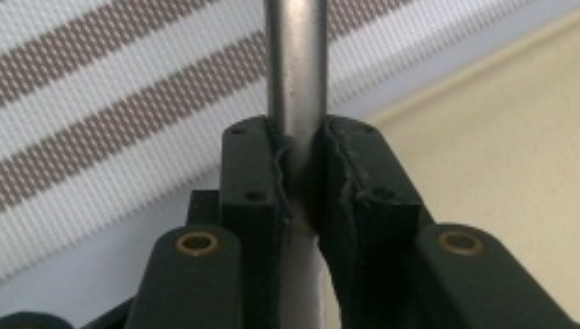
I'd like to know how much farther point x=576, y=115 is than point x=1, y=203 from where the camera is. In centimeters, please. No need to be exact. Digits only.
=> 3
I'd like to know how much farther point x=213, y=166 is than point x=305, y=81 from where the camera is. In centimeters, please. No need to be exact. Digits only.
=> 4
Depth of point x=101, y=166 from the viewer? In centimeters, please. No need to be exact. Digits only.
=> 13
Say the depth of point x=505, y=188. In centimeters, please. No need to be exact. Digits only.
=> 15
